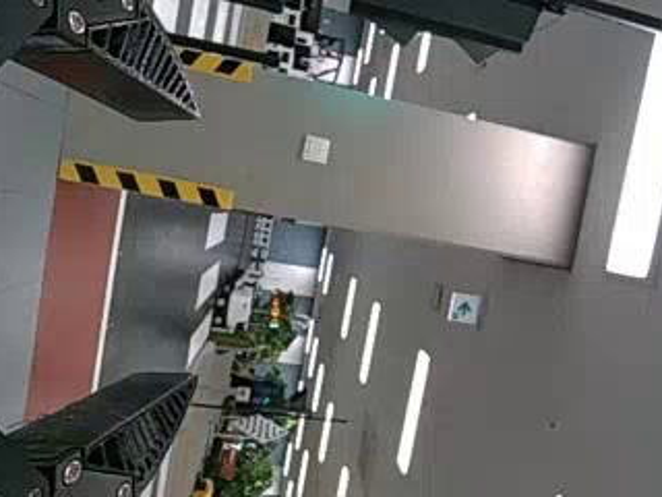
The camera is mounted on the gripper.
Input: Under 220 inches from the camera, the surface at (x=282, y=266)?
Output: nope
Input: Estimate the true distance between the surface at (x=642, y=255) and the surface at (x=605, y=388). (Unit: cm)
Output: Close to 65.1 centimetres.
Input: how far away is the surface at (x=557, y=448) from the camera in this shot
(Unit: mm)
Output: Looks like 2290 millimetres.
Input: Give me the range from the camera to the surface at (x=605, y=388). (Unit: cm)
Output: Somewhere near 203.0 centimetres.
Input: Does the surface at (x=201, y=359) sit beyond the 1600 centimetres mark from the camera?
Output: nope
